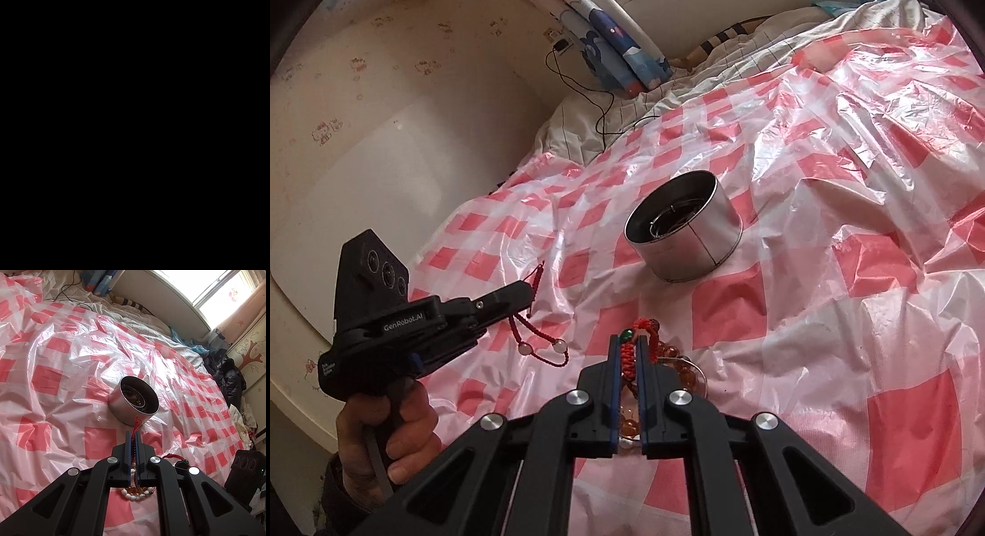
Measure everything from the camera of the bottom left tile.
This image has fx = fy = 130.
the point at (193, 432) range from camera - 379 mm
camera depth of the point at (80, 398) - 210 mm
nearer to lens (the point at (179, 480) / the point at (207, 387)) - The point at (179, 480)
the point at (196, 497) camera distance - 44 mm
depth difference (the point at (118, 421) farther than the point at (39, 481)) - 139 mm
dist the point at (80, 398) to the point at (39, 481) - 154 mm
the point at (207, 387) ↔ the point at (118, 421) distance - 778 mm
